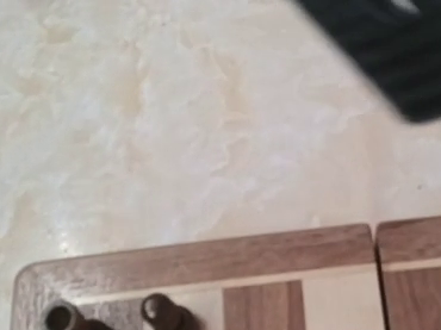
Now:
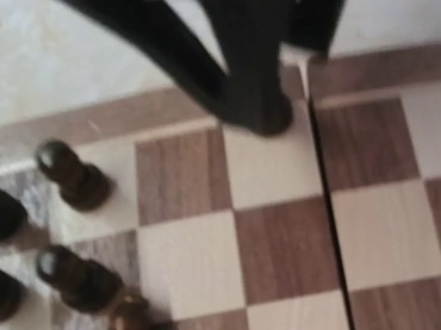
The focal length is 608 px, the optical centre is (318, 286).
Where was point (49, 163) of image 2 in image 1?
[152, 316]
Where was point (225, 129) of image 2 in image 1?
[304, 284]
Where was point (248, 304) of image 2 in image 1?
out of view
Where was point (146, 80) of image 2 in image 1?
[226, 214]
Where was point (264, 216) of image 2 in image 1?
out of view
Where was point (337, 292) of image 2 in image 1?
out of view
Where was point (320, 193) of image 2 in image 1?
out of view
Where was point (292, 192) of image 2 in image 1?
out of view
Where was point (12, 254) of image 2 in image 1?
out of view
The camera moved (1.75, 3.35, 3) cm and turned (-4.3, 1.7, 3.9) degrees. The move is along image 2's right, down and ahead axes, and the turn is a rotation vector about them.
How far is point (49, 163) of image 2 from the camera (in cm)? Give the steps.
Match in image 1: (152, 316)
Lens distortion: too large to triangulate
Estimated depth ~ 16.1 cm
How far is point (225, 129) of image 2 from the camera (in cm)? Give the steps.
Match in image 1: (304, 284)
Lens distortion: small
With the camera's turn undone = (304, 284) rotated by (4.3, -1.7, -3.9) degrees = (284, 240)
Shift in y = 240 - 129 = 111 px
Pixels from centre = 240 - 286 = -46 px
Depth = (focal length * move down - pixels from centre * move ahead) / shift = (608 * 3.35 - (-46) * 3) / 111 = (2036.8 - (-138)) / 111 = 2174.8 / 111 = 19.6 cm
